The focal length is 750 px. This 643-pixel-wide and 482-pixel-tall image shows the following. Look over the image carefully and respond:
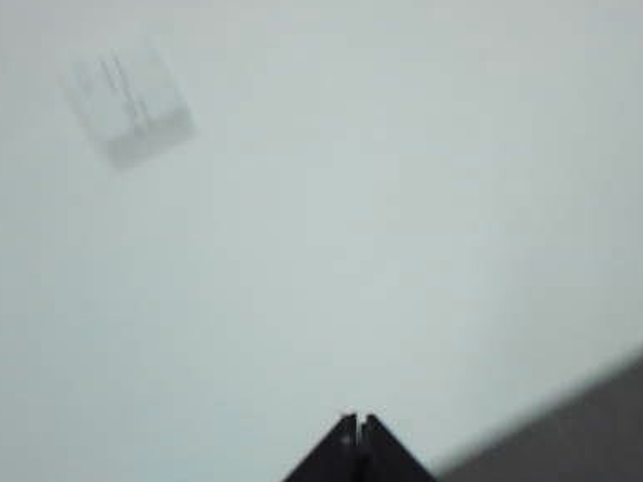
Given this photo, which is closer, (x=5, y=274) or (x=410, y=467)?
(x=410, y=467)

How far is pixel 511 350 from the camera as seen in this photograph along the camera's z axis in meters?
0.827

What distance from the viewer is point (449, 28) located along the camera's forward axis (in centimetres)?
75.4

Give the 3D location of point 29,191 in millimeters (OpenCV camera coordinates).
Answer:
(-262, -44, 697)

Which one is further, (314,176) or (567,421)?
(567,421)

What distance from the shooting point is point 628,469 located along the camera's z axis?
684 millimetres

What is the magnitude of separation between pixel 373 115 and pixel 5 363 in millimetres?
422

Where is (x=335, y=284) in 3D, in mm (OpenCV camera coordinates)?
(14, 44, 770)

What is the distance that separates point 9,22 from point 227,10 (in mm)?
186

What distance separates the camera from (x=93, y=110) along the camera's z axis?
2.288 ft

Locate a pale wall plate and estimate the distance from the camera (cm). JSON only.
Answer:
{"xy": [126, 105], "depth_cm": 70.2}

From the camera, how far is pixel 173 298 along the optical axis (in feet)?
2.419

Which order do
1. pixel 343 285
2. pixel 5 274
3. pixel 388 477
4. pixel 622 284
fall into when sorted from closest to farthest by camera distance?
pixel 388 477 < pixel 5 274 < pixel 343 285 < pixel 622 284

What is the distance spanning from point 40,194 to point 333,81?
0.291 meters

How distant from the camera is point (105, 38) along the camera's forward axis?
2.267ft

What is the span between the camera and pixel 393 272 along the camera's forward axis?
781 millimetres

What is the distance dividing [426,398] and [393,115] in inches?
12.12

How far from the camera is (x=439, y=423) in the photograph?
0.823 meters
